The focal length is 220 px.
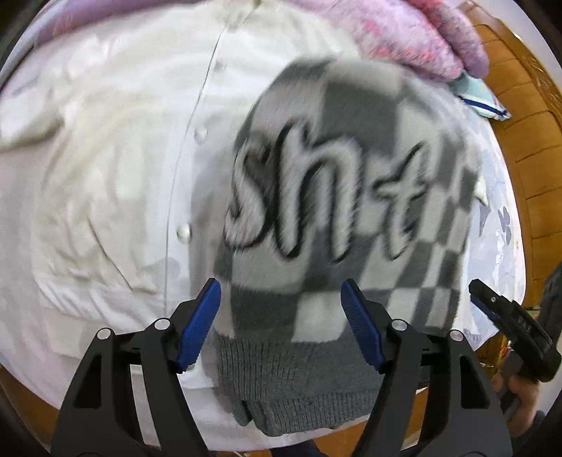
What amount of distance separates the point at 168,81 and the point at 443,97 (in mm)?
772

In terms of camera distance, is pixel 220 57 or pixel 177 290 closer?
pixel 177 290

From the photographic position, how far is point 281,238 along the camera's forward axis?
0.424 feet

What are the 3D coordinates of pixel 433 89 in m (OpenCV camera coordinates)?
(0.491, -0.447, 0.450)

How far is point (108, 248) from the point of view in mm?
155

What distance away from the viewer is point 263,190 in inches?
4.90

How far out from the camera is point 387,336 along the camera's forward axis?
71mm

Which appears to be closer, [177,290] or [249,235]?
[249,235]

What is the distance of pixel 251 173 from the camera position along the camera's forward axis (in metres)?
0.126

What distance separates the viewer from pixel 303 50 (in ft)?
0.904

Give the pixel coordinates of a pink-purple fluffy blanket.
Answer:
[422,39]

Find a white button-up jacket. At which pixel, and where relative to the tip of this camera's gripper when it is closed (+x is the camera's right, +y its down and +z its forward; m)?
[105, 169], offset (-0.180, -0.097, 0.033)

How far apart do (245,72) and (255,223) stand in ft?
0.775

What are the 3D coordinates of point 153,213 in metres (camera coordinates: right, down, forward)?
(-0.116, -0.014, 0.174)

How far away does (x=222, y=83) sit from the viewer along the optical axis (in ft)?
0.728

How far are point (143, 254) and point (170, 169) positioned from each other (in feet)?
0.277

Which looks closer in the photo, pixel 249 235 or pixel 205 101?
pixel 249 235

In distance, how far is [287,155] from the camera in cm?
11.6

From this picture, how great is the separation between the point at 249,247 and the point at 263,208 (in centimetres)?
2.6
